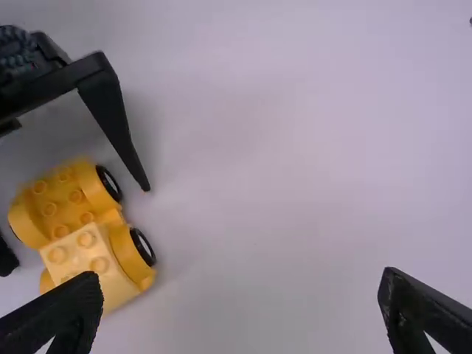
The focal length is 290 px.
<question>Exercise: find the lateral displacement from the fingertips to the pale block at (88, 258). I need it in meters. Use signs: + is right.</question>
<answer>-0.081</answer>
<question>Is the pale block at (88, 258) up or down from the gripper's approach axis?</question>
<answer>down</answer>
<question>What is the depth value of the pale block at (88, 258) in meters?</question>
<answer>0.155</answer>
